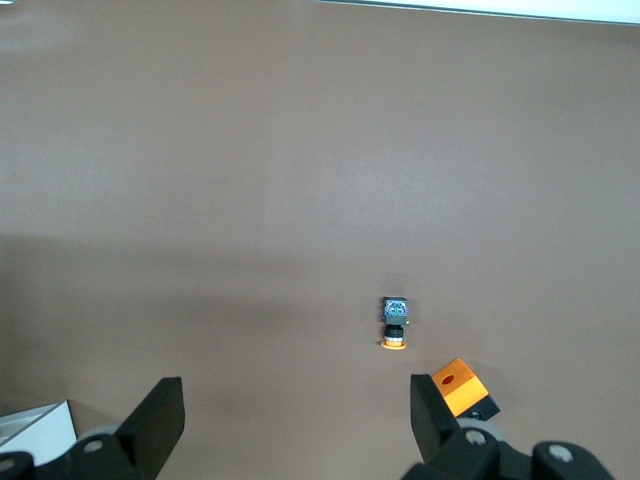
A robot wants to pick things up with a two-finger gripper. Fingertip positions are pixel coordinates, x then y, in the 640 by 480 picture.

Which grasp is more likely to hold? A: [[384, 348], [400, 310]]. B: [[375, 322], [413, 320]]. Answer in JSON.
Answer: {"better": "B", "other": "finger_hits_object"}

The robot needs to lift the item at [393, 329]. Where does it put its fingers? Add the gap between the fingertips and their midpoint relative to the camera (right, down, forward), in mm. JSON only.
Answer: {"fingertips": [[376, 320], [410, 321]], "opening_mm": 53, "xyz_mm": [112, 125, 608]}

